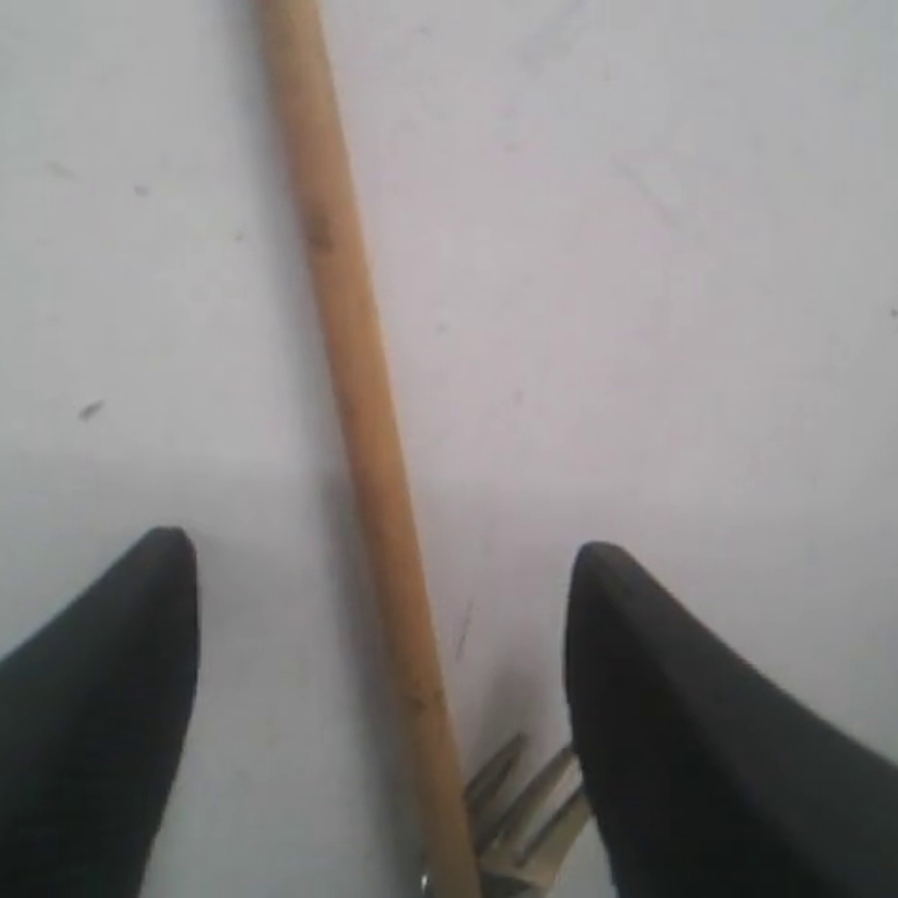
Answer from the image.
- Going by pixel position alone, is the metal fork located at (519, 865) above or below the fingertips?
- In the 2D image, the metal fork located at (519, 865) is below the fingertips.
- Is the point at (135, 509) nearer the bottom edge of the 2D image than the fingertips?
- No.
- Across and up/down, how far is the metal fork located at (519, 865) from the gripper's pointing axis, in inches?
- Go 0.8 in right and 2.2 in down.
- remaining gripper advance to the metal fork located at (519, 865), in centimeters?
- 1.9 cm forward.
